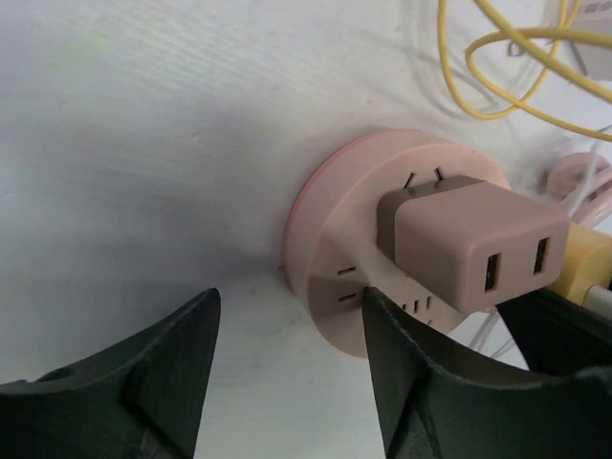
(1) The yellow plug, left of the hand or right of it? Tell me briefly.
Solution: Right.
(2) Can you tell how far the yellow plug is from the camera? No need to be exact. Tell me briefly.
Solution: Looks like 13 cm.
